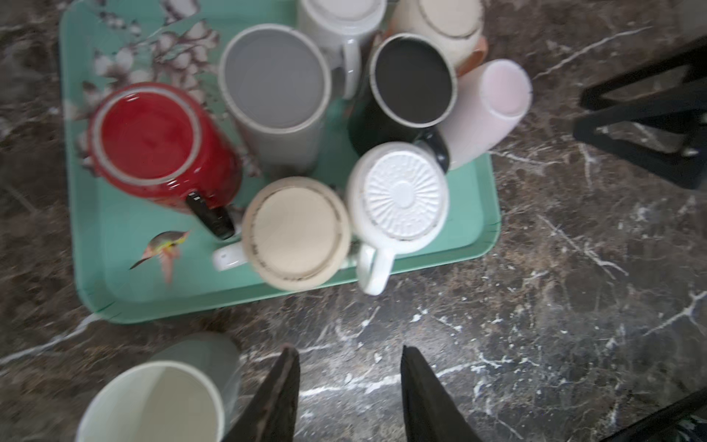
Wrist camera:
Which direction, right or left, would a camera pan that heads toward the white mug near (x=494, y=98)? right
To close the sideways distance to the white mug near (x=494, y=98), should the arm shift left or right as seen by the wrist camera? right
